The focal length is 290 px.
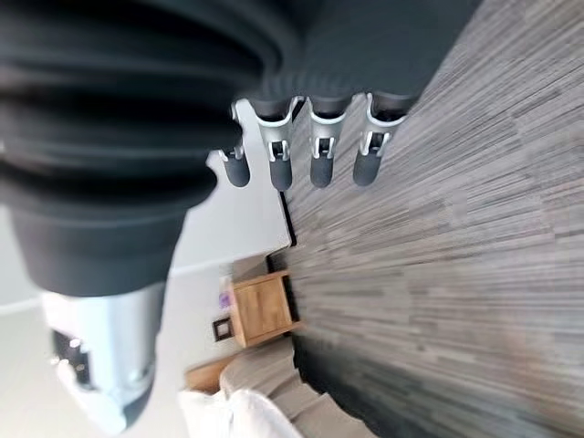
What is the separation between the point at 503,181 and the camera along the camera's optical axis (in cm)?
64.2

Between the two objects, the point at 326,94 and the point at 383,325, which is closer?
the point at 326,94

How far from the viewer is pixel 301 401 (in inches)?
43.53

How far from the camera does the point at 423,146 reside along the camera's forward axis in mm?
810

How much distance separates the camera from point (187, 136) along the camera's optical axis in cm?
6.0

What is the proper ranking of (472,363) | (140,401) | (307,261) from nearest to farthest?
(140,401), (472,363), (307,261)

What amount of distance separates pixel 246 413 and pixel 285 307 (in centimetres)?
79.2

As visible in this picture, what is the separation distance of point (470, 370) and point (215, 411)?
1.352 meters

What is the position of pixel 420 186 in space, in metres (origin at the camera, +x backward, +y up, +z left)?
(-0.848, 0.142, -0.420)

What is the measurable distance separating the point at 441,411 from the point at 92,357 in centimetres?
117.9

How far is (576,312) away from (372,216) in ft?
1.962

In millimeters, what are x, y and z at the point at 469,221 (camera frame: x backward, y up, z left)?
(-735, 34, -489)

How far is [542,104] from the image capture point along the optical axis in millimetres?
547

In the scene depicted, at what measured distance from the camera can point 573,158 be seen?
1.712 ft

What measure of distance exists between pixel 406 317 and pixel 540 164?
24.22 inches

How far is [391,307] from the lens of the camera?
3.507 feet

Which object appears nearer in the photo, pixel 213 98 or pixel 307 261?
pixel 213 98

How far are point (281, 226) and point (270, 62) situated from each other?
5.357ft

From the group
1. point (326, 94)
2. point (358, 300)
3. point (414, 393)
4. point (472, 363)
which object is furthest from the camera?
point (358, 300)

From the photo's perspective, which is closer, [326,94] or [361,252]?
[326,94]

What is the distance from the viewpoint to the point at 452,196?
0.762 metres

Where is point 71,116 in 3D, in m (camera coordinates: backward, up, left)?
(-0.048, 0.020, 0.035)

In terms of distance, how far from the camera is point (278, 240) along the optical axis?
1681 mm
